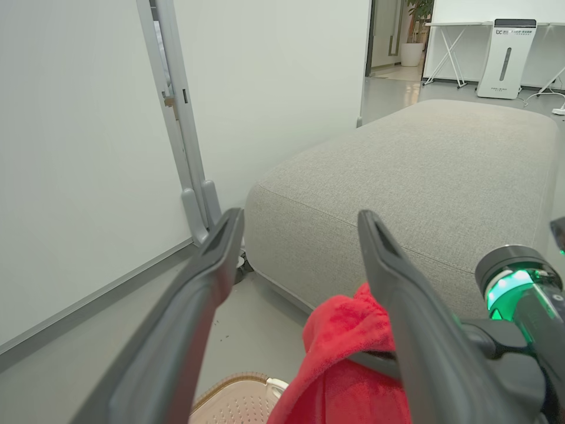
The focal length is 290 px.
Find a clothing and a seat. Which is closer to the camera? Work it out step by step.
Clothing: pixel (339, 348), depth ≈ 10.8 cm
Seat: pixel (415, 171), depth ≈ 56.6 cm
Depths: 10.8 < 56.6
Answer: clothing
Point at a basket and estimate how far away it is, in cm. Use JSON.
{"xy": [239, 404], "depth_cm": 45.8}
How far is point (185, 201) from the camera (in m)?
0.814
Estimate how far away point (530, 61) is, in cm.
298.1
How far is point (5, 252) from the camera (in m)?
0.536
